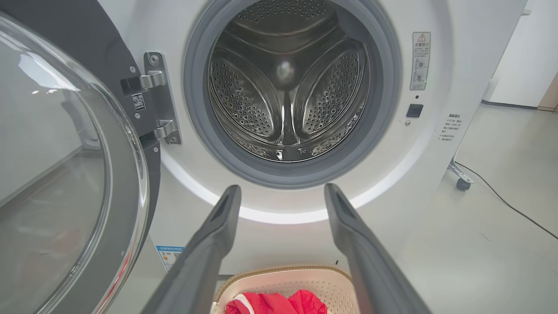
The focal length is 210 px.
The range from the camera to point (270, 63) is 590 millimetres.
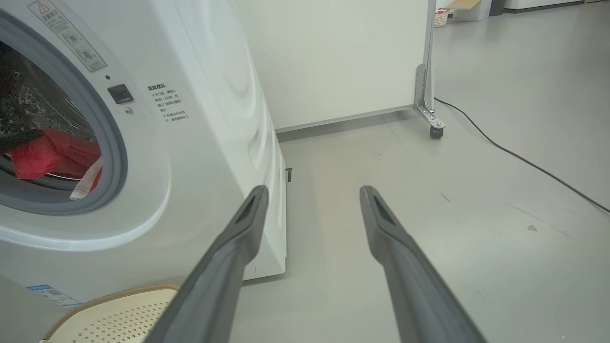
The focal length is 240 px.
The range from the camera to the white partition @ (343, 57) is 787 millimetres.
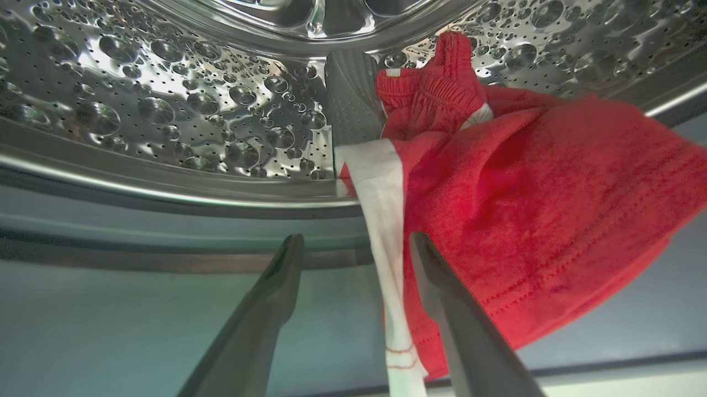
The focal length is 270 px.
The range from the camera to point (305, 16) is 281 millimetres.
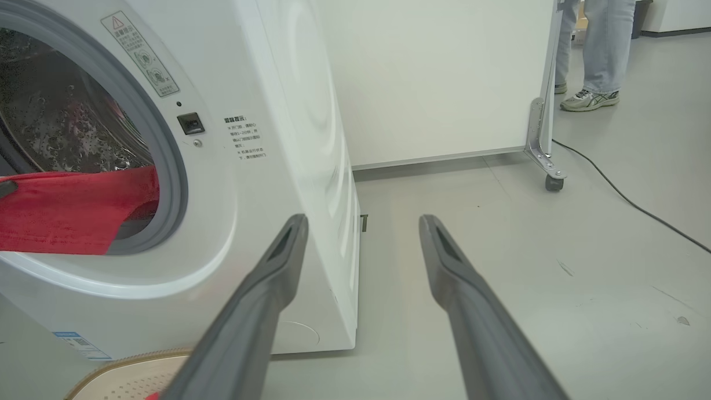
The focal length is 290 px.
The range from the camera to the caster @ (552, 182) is 777 millimetres.
